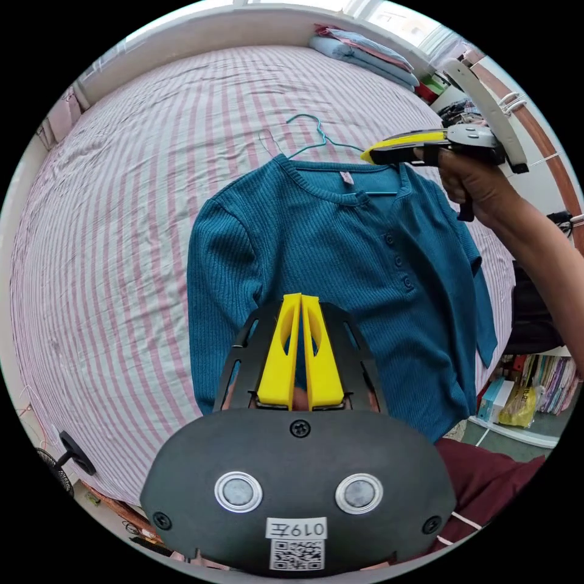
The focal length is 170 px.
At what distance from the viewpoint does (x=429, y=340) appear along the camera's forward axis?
30.6 cm

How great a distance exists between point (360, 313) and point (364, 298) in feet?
0.088

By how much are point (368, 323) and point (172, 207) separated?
421 mm

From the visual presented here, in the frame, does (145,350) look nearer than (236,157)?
Yes

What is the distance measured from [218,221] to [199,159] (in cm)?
19.4

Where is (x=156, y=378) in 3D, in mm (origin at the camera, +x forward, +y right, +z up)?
(226, -246, -146)

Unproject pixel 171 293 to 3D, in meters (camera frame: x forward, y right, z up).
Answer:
(0.247, -0.206, 0.006)

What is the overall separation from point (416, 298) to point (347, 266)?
174 millimetres

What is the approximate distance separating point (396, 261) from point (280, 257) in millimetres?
224

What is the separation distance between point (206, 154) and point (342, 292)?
1.316 ft

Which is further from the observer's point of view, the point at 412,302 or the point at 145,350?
the point at 412,302

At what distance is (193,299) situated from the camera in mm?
245

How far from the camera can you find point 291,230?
27.2 centimetres

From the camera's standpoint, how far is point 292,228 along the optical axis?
10.74 inches

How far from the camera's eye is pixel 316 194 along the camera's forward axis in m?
0.281

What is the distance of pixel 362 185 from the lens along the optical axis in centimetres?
30.3

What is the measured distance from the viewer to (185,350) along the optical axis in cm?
24.5

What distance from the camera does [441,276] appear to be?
329 millimetres

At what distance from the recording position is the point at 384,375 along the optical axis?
11.03 inches

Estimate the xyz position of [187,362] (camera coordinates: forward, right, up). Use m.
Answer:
(0.244, -0.179, -0.110)

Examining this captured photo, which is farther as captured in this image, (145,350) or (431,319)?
(431,319)
